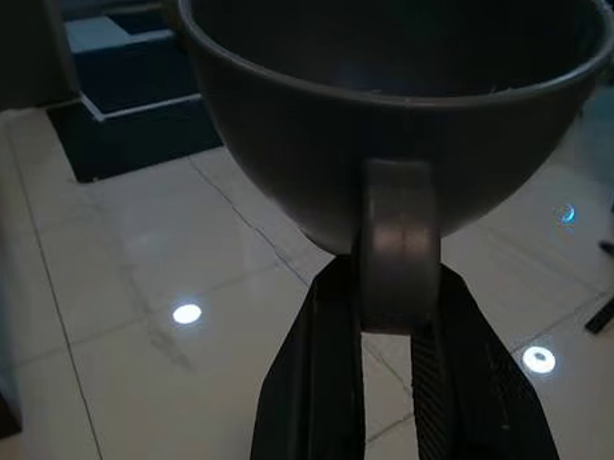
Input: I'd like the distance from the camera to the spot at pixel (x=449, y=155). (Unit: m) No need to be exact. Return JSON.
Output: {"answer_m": 0.09}
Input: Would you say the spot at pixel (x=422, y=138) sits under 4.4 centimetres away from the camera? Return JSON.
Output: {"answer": false}
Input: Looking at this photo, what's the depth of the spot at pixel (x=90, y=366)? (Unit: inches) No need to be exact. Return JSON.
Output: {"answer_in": 46}
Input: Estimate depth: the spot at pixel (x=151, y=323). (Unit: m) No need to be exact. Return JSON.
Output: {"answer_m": 1.25}
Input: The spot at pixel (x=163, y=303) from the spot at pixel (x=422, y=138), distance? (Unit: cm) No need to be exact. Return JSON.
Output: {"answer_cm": 128}
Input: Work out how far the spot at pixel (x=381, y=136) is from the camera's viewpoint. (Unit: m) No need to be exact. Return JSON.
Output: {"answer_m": 0.08}
